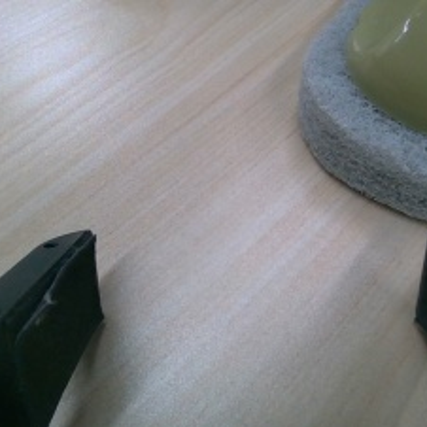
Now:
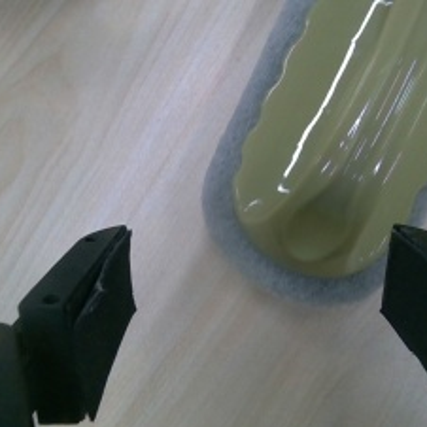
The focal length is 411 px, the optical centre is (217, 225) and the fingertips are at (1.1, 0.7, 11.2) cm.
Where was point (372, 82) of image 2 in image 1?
out of view
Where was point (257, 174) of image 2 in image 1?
[386, 12]
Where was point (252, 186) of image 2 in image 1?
[378, 24]
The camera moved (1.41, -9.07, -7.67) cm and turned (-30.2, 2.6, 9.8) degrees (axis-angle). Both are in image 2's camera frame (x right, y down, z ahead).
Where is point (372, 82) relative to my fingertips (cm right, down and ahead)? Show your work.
Match in image 1: out of view, so can't triangulate
Estimated depth: about 13.1 cm
Right of the camera = (x - centre x) * depth / focal length = (372 - 217) * 13.1 / 411 = 4.9 cm
Down from the camera = (y - centre y) * depth / focal length = (82 - 225) * 13.1 / 411 = -4.6 cm
Offset = (right, down, depth) - fingertips = (4.9, -4.6, 13.1) - (1.1, 0.7, 11.2) = (3.8, -5.3, 1.9) cm
Between the fingers? no
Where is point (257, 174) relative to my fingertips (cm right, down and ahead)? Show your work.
Match in image 1: (386, 12)
Lens distortion: small
Without the rotation = (386, 12) rotated by (30.2, -2.6, -9.8) degrees = (381, -464)
Disparity in y = -464 - 174 = -638 px
Pixels from centre = -464 - 225 = -689 px
Depth = (focal length * move down - pixels from centre * move ahead) / disparity = (411 * (-9.07) - (-689) * (-7.67)) / (-638) = (-3727.77 - 5284.63) / (-638) = -9012.4 / (-638) = 14.1 cm
Right of the camera = (x - centre x) * depth / focal length = (257 - 217) * 14.1 / 411 = 1.4 cm
Down from the camera = (y - centre y) * depth / focal length = (174 - 225) * 14.1 / 411 = -1.7 cm
Offset = (right, down, depth) - fingertips = (1.4, -1.7, 14.1) - (1.1, 0.7, 11.2) = (0.3, -2.4, 2.9) cm
Between the fingers? no
